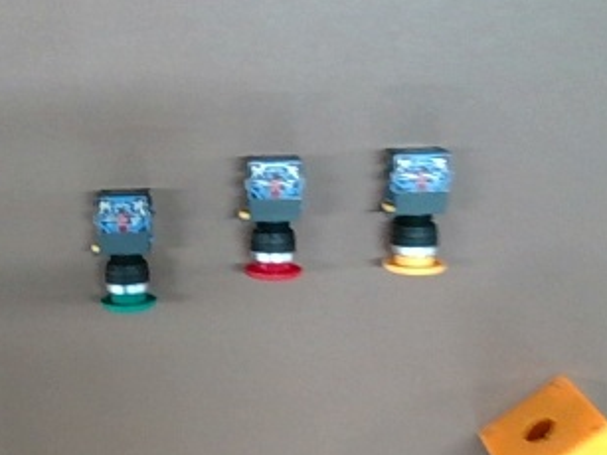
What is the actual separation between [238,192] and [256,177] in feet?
0.11

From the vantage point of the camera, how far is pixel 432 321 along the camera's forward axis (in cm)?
53.8

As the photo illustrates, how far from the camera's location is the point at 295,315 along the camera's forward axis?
529 mm

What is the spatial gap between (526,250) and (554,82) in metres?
0.11

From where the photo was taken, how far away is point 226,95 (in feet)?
1.61

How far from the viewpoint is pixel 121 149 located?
1.613ft

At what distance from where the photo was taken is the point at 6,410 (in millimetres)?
529

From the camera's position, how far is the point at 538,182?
1.705ft

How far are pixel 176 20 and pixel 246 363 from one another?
23.4cm

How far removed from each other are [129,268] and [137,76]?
12.2cm

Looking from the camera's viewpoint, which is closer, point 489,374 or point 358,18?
point 358,18

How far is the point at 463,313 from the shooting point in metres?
0.54

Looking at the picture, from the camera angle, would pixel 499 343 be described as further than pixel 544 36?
Yes

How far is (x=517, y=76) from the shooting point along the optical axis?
0.50 m

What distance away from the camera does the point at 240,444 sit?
1.804 feet

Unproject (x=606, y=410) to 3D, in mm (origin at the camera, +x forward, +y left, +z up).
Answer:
(564, -211, -130)

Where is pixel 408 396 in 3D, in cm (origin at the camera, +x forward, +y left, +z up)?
(55.1, -7.3, -12.0)

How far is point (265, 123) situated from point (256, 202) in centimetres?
5.4

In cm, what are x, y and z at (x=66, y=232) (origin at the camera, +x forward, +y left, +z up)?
(50.2, 16.0, -0.3)

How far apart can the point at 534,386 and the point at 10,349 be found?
371 millimetres
